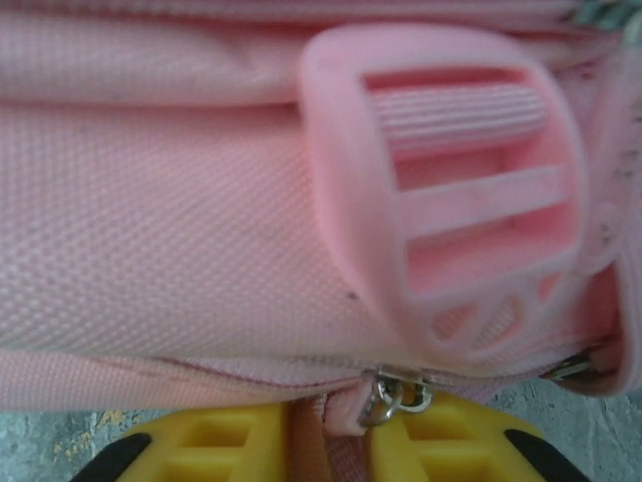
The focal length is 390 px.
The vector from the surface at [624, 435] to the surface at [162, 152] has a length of 143 mm.
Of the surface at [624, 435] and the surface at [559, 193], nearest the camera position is the surface at [559, 193].
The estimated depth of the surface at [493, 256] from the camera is 61 mm.
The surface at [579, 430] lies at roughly 111 mm from the camera.
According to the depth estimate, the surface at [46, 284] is 46 mm from the camera.
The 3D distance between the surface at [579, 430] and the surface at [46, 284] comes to 134 mm.
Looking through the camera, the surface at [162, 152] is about 52 mm away.
